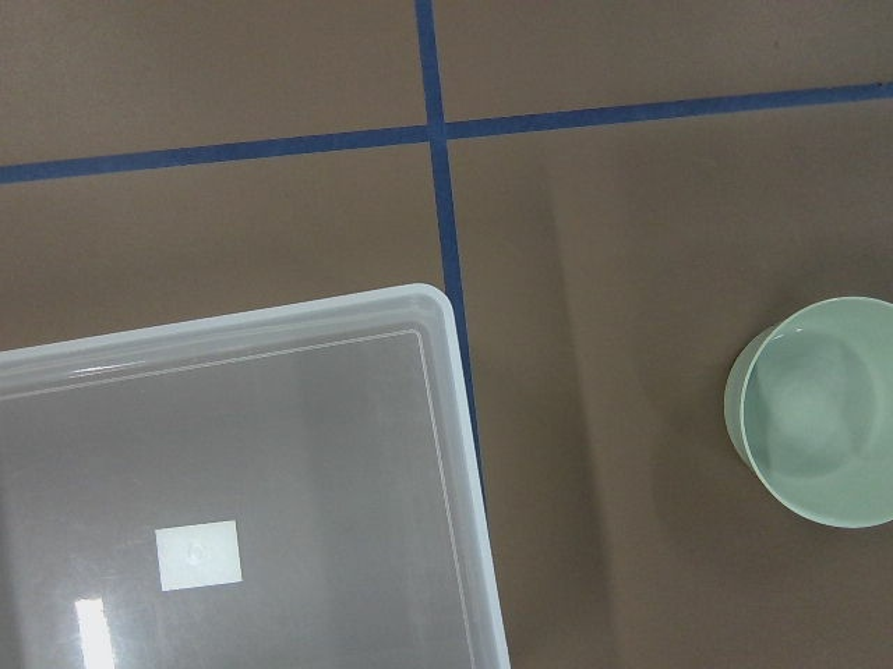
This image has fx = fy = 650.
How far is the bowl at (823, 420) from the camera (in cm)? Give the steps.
Real size ≈ 11.6 cm
Edge pixels: (808, 307), (808, 519)
Size in pixels = 519 - 307 = 212 px
Depth = focal length · real size / size in pixels = 650 · 11.6 / 212 = 35.6 cm
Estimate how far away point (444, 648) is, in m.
0.368
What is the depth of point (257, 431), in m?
0.366
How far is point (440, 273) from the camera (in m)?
0.372
